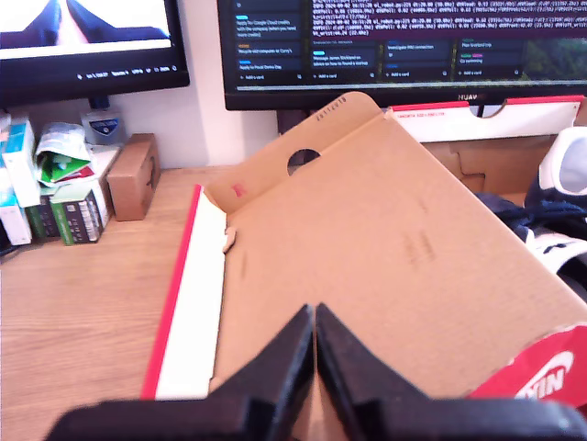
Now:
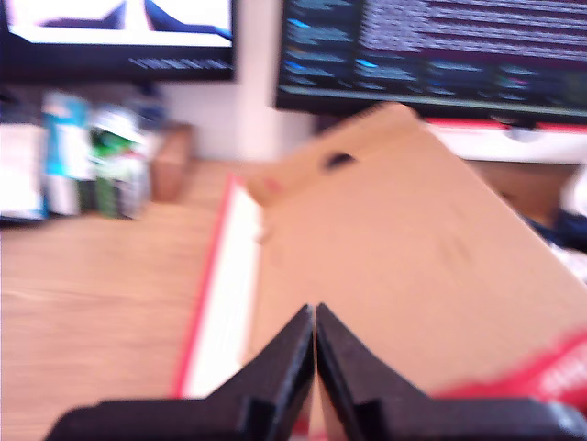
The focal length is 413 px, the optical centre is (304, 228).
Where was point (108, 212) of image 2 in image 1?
[66, 238]
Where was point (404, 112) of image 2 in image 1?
[361, 99]
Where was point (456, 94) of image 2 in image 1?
[412, 75]
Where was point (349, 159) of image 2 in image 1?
[311, 154]
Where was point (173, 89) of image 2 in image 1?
[125, 100]
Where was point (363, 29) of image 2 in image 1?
[308, 16]
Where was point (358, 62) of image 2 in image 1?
[307, 51]
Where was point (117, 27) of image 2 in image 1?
[53, 42]
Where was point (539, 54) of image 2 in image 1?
[493, 25]
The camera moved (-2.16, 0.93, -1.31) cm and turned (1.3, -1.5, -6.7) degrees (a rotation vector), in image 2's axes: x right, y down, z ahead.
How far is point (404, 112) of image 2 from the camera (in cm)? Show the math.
Match in image 1: (361, 99)
Lens distortion: small
Corrected for the turn = (361, 99) rotated by (-1.3, 1.5, 6.7) degrees = (386, 117)
Parallax in x = 386 − 404 = -18 px
Pixels from centre = 386 − 304 = 82 px
Depth = (focal length × move right − pixels from centre × move ahead) ÷ parallax = (413 × (-2.16) − 82 × (-1.31)) ÷ (-18) = (-892.08 − (-107.42)) ÷ (-18) = -784.66 ÷ (-18) = 43.6 cm
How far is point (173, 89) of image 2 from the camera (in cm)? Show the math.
Match in image 1: (125, 100)
Lens distortion: small
Corrected for the turn = (125, 100) rotated by (-1.3, 1.5, 6.7) degrees = (154, 92)
Parallax in x = 154 − 173 = -19 px
Pixels from centre = 154 − 304 = -150 px
Depth = (focal length × move right − pixels from centre × move ahead) ÷ parallax = (413 × (-2.16) − (-150) × (-1.31)) ÷ (-19) = (-892.08 − 196.5) ÷ (-19) = -1088.58 ÷ (-19) = 57.3 cm
